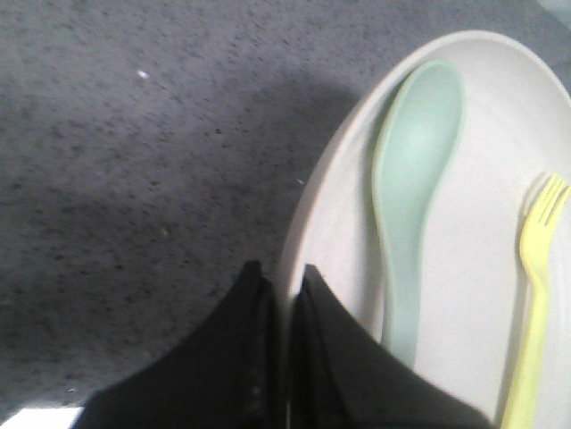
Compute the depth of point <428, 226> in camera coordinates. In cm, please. 18.8 centimetres
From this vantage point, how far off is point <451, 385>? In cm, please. 19.2 centimetres
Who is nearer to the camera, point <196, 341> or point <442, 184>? Point <196, 341>
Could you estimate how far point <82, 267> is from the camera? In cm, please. 19.2 centimetres
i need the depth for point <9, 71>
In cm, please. 19.0 centimetres
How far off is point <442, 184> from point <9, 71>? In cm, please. 19.5 centimetres
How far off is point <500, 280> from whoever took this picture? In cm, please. 21.5 centimetres
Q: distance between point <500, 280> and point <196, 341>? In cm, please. 18.3 centimetres
